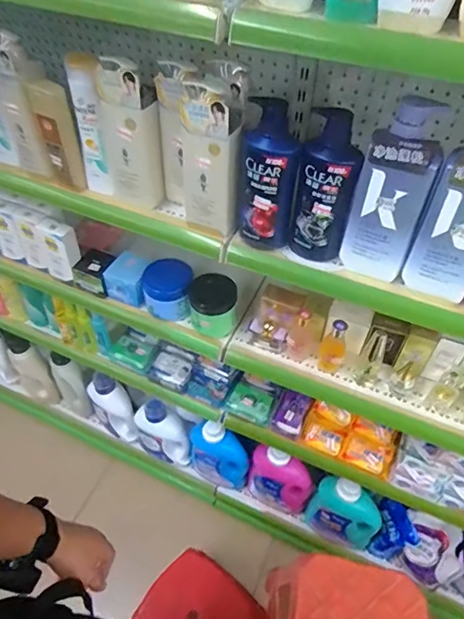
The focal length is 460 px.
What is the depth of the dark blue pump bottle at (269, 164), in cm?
63.4
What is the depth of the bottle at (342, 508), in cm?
123.4
